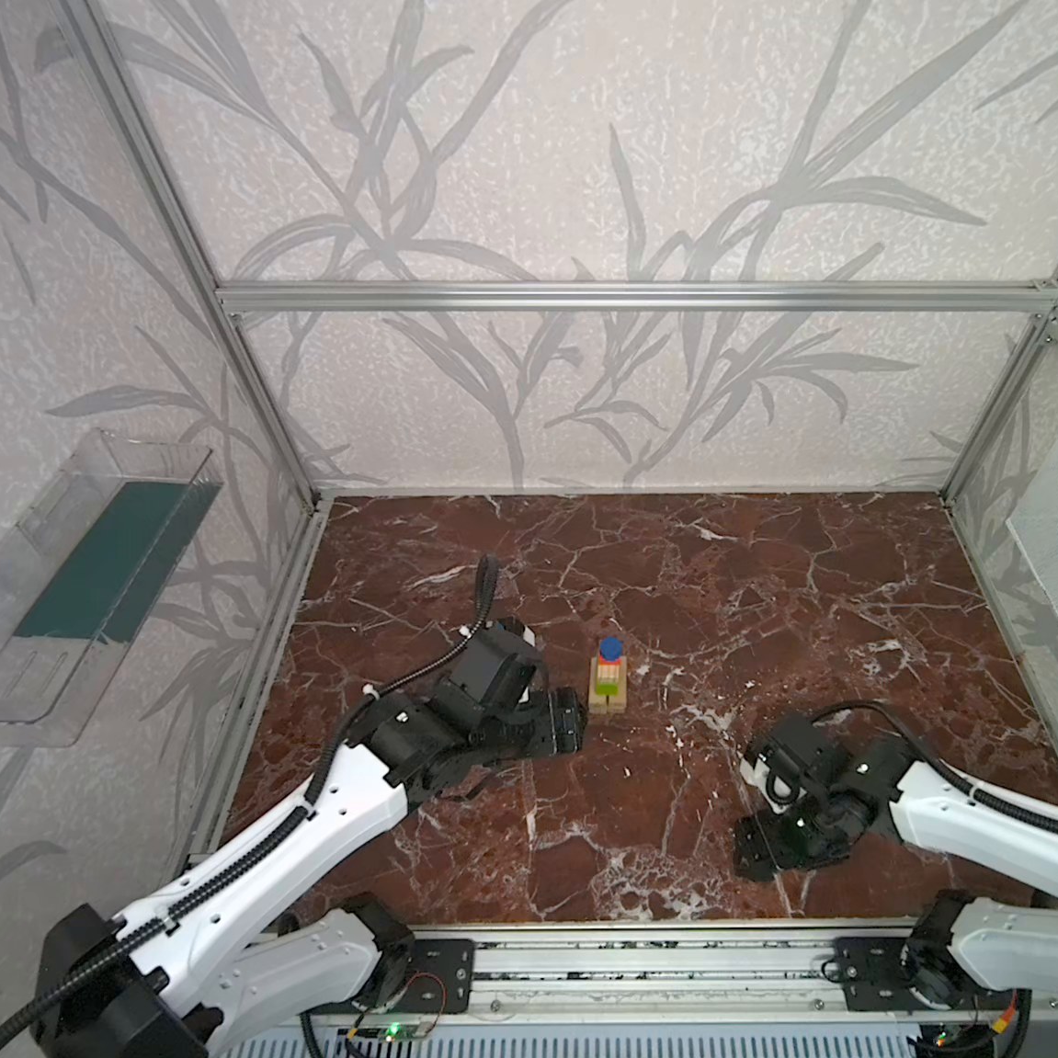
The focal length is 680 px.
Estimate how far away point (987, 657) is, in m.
1.026
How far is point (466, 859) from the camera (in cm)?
83.7
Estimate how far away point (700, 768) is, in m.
0.912
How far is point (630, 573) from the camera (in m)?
1.130
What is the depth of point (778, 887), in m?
0.816
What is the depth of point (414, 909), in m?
0.801
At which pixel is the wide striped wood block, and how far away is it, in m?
(608, 673), 0.922 m
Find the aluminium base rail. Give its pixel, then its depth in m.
(704, 976), 0.765 m
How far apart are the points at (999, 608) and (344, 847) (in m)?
1.084
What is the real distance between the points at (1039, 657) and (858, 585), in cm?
28.9
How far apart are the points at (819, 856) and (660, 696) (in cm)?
32.1
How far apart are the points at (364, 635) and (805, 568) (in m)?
0.724
